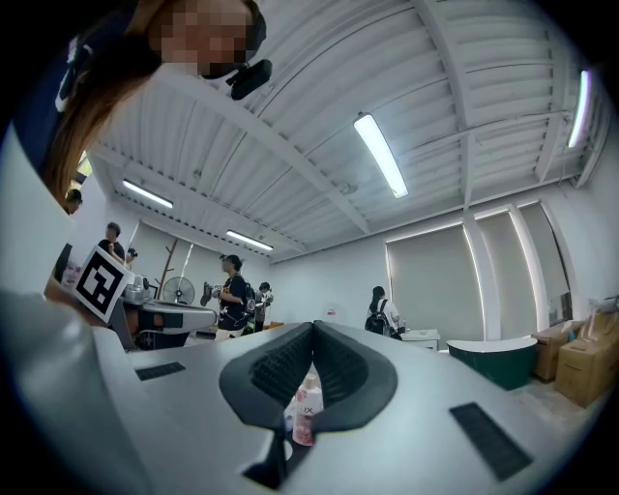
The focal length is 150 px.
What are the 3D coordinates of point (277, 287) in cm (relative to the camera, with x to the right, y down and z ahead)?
(-128.4, 153.0, 536.3)

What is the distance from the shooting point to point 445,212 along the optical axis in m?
2.237

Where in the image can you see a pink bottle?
(303,406)

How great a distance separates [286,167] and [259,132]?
733 millimetres

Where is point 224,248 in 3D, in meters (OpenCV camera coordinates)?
(-3.139, 0.057, 4.886)

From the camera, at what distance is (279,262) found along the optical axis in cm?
573.2

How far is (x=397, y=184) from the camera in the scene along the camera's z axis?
67.12 inches

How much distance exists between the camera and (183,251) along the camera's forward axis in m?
4.066

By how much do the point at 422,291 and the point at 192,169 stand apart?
4.970m

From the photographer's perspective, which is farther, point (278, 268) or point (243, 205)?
point (278, 268)

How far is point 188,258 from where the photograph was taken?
4.120 meters

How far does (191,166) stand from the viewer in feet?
6.661

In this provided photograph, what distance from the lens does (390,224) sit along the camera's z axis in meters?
2.957

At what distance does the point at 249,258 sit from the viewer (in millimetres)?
5421

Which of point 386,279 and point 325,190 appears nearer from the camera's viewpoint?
point 325,190

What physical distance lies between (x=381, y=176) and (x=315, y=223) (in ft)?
6.079

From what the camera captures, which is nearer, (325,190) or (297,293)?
(325,190)

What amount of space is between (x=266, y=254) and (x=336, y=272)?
326.5 cm
